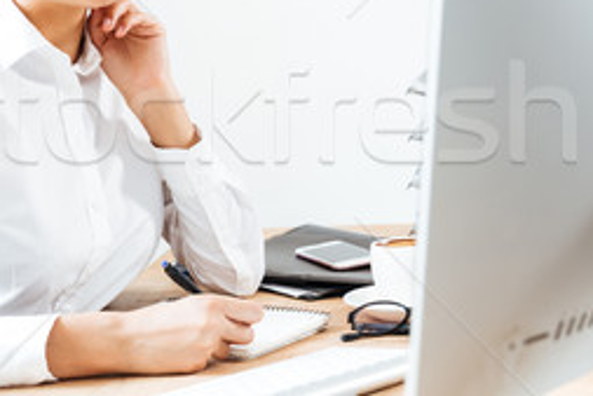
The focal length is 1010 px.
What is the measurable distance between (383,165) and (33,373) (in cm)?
149

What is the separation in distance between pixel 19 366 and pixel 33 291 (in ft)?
0.83

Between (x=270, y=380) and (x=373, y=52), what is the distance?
149 centimetres

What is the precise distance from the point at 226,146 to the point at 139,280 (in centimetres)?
94

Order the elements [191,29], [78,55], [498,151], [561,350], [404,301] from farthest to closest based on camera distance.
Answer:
[191,29]
[78,55]
[404,301]
[561,350]
[498,151]

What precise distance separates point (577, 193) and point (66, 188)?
78cm

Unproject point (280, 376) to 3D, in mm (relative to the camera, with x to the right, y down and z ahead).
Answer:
(-15, 159, 924)

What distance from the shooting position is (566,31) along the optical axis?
22.0 inches

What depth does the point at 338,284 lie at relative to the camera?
133 centimetres

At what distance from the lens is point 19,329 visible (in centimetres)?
98

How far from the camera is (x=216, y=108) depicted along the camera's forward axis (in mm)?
2367

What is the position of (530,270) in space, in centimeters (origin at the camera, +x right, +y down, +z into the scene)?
(13, 4, 59)

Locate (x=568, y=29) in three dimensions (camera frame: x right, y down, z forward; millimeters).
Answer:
(150, -94, 560)

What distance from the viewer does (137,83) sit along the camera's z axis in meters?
1.40

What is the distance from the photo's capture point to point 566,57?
22.2 inches

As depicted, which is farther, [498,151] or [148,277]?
[148,277]

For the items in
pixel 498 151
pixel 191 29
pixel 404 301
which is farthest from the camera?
pixel 191 29

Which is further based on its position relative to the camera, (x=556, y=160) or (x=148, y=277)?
(x=148, y=277)

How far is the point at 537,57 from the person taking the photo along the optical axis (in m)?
0.55

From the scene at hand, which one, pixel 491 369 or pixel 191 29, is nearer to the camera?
pixel 491 369

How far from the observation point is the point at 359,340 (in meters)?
1.09

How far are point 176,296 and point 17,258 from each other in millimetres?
254

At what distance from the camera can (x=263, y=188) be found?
2410 millimetres
